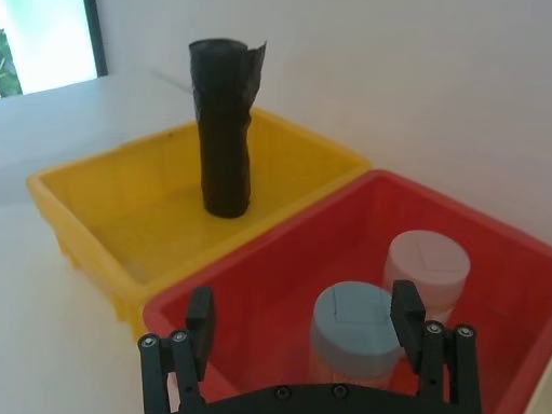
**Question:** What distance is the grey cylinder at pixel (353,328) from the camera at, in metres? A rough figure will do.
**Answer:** 0.22 metres

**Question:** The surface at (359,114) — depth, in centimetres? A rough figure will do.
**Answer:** 46 centimetres

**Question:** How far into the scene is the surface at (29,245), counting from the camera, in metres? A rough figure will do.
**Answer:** 0.40 metres

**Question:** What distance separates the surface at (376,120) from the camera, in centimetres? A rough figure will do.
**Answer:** 45 centimetres

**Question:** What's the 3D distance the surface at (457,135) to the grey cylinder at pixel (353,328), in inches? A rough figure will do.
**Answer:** 10 inches

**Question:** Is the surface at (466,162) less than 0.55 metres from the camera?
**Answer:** Yep

